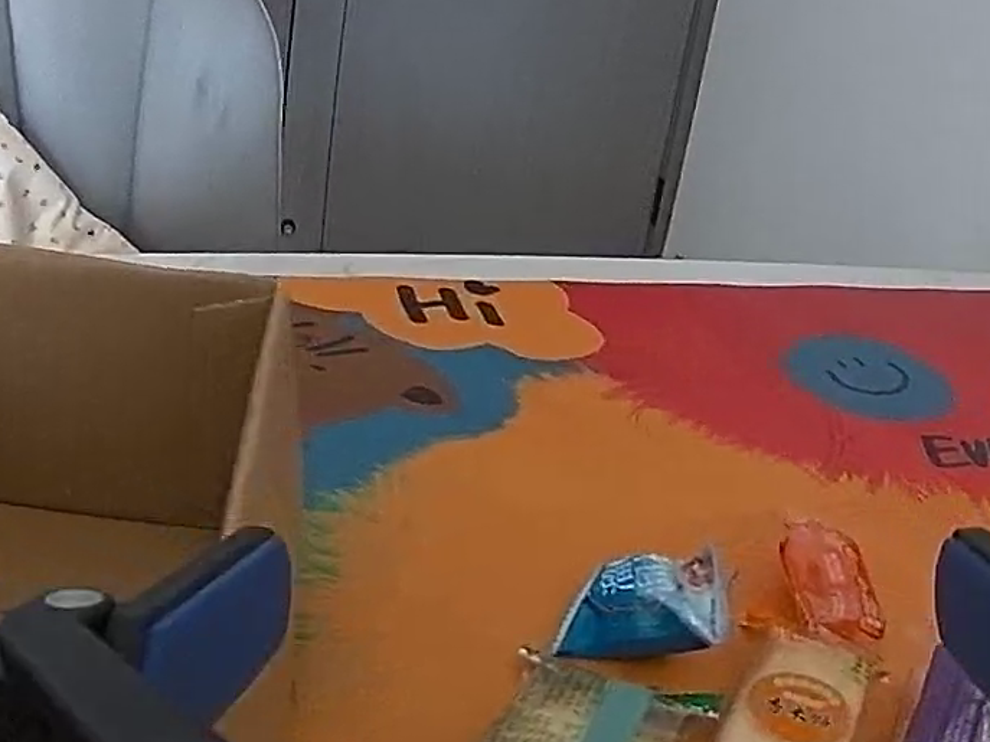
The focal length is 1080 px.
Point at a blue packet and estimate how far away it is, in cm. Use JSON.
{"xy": [647, 601], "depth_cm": 30.8}
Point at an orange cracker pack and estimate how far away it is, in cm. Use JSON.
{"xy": [787, 726], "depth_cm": 27.3}
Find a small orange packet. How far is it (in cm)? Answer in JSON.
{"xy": [830, 578], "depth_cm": 33.7}
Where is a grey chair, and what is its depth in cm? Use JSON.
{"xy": [23, 55], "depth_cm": 78.3}
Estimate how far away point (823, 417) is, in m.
0.482
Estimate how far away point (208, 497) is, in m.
0.321
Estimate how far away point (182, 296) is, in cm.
29.2
